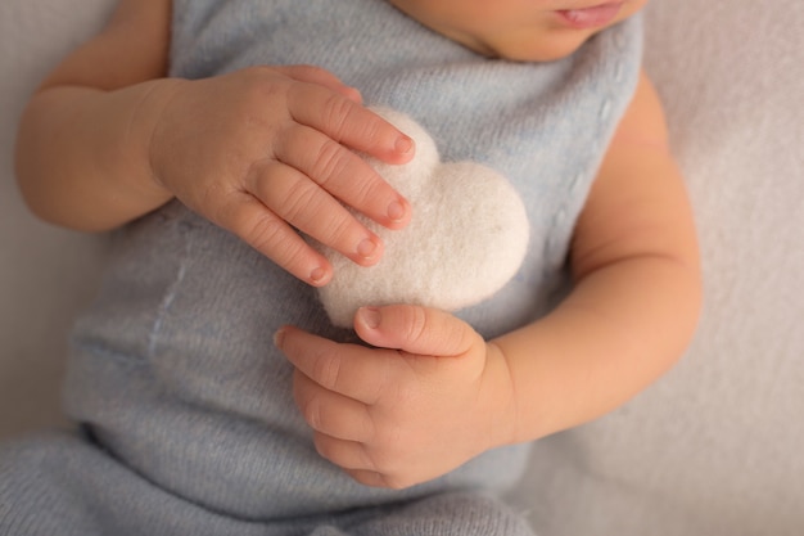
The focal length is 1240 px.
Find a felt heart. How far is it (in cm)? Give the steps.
Location: (434, 237)
Edges: (332, 319), (506, 180)
Size in the image = √((506 − 332)² + (319 − 180)²) = 223 px
True size ≈ 5.6 cm
Depth = focal length × true size / size in the image = 1240 × 5.6 / 223 = 31.1 cm
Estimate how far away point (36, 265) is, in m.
0.46
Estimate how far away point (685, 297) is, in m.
0.39
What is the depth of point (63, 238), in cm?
45.4
